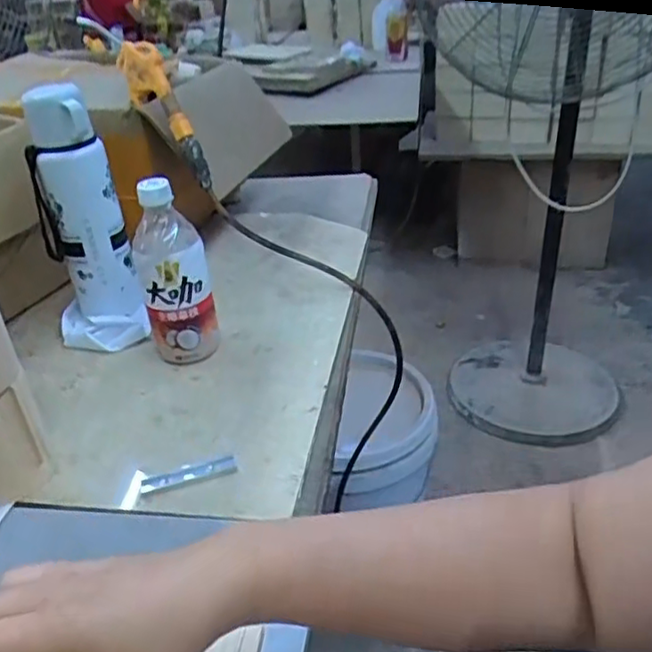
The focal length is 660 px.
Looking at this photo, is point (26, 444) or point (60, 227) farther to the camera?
point (60, 227)

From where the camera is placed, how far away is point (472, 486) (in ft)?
4.88

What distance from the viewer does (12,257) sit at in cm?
77.6

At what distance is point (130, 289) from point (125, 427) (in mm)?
188

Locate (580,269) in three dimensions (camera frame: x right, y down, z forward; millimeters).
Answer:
(896, -199, 2310)

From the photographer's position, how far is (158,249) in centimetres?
63.9

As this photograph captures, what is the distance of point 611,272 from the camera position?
7.645 feet

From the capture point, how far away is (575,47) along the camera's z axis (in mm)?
1234

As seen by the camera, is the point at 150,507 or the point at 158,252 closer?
the point at 150,507

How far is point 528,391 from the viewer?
5.344ft

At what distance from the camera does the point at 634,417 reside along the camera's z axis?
1.65 m

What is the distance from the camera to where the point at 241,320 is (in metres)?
0.74

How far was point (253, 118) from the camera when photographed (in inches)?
37.46

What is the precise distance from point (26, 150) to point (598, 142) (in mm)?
2010

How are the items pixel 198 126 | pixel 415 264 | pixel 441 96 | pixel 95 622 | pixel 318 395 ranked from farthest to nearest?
pixel 415 264, pixel 441 96, pixel 198 126, pixel 318 395, pixel 95 622

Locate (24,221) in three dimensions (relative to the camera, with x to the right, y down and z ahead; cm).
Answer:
(-33.9, -11.8, 73.7)

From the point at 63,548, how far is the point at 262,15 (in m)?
2.53

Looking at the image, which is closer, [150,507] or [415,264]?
[150,507]

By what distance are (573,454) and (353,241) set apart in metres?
0.94

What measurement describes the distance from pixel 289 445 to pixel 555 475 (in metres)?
1.14

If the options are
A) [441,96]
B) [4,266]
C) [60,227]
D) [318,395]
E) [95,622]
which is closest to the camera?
[95,622]

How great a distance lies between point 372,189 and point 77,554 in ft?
2.34

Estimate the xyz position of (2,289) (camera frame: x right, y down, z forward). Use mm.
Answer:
(-389, -44, 789)
